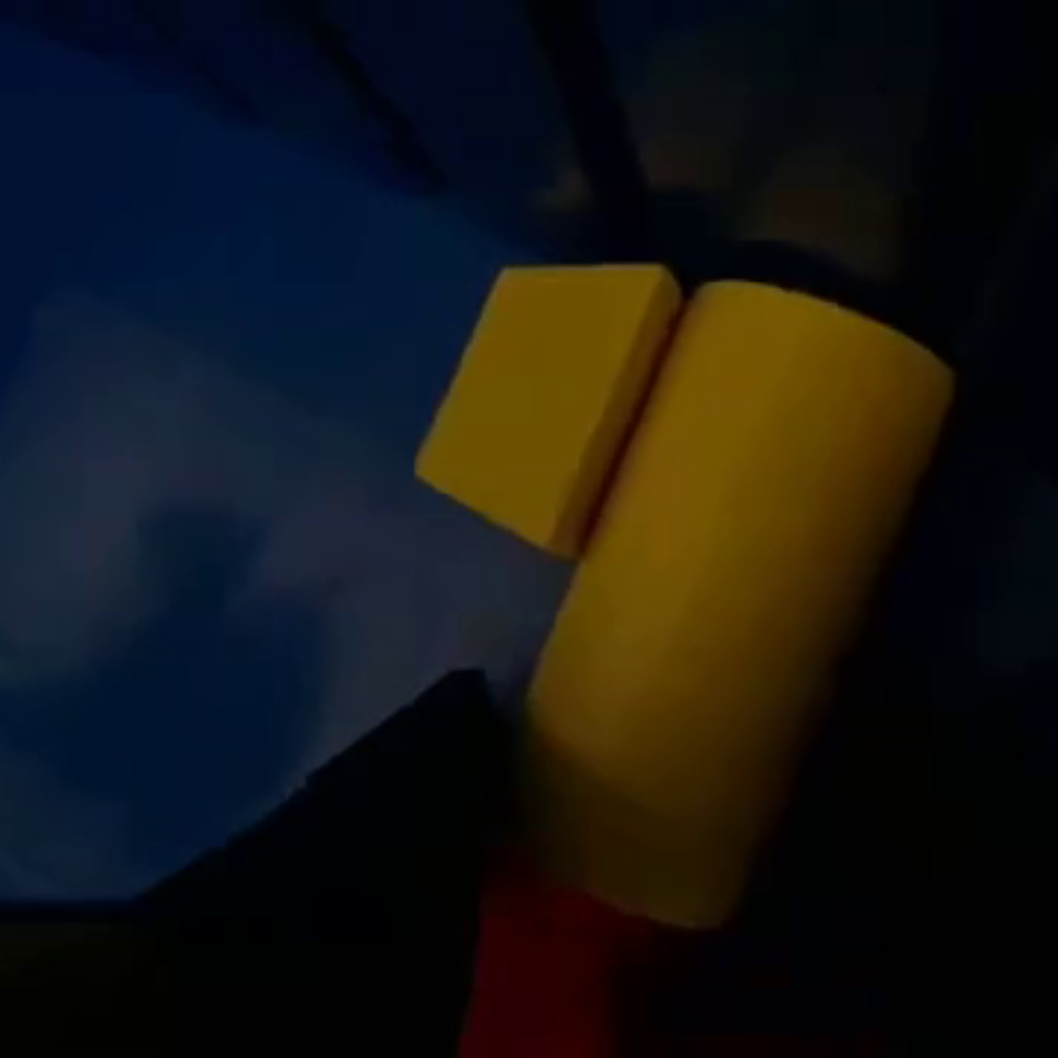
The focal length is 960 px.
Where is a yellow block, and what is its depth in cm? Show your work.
Position in the image: (539, 407)
Edge pixels: (492, 517), (596, 268)
Apparent size = sqrt((596 - 492)^2 + (517 - 268)^2) = 270 px
True size ≈ 2.9 cm
Depth = focal length * true size / apparent size = 960 * 2.9 / 270 = 10.3 cm
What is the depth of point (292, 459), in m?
0.132
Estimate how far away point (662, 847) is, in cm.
9.0
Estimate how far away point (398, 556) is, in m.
0.127
